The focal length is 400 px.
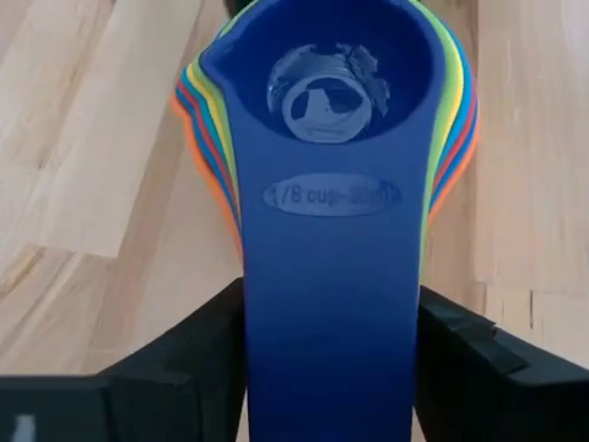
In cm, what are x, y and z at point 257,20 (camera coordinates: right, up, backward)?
(-0.9, 4.6, -9.1)

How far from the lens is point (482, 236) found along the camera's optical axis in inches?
5.98

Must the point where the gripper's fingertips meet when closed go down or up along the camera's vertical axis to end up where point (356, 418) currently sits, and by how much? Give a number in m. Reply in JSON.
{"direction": "down", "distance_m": 0.018}

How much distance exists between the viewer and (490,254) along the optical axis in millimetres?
149

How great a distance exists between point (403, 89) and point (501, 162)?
99 millimetres

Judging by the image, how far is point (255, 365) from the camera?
75 mm

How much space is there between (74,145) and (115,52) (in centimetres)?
5.3

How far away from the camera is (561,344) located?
0.14 meters

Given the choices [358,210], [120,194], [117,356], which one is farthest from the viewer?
[120,194]

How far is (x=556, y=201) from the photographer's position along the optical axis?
0.512ft

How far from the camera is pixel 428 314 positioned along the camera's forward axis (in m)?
0.08

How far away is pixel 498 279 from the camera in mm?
146

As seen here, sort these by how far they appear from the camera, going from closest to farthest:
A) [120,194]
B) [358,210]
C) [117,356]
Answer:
[358,210] < [117,356] < [120,194]

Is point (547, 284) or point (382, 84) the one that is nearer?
point (382, 84)

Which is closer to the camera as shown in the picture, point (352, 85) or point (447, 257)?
point (352, 85)

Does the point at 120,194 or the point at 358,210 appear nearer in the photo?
the point at 358,210

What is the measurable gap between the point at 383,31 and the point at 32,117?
0.17 m

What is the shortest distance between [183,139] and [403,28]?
4.41 inches

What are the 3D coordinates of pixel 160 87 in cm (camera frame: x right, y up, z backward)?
(-6.2, 6.1, -18.2)

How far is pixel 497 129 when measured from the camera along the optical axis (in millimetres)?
168

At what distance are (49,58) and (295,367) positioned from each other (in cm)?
19.8

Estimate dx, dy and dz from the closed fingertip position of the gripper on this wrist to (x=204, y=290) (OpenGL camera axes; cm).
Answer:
(-4.2, -0.7, -3.9)

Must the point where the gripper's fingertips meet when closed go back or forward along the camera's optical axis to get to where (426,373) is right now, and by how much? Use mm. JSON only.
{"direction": "back", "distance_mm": 25}

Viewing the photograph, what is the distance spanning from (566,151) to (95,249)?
0.639ft

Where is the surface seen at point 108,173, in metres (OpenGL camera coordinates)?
(-0.079, 0.020, -0.167)

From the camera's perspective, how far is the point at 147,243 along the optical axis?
0.509ft

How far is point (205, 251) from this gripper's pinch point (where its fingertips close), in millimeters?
62
